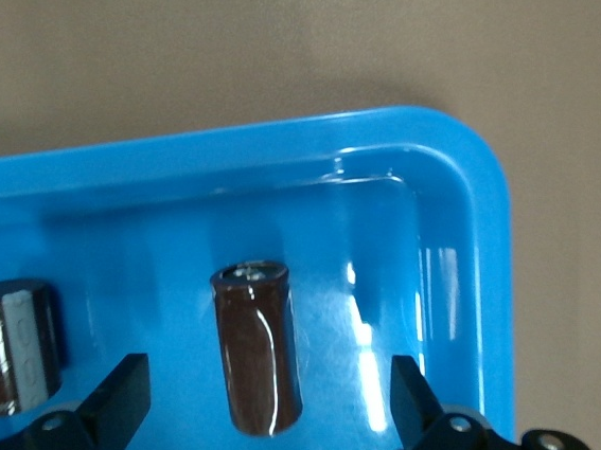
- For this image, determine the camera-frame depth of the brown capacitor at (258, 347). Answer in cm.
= 14.8
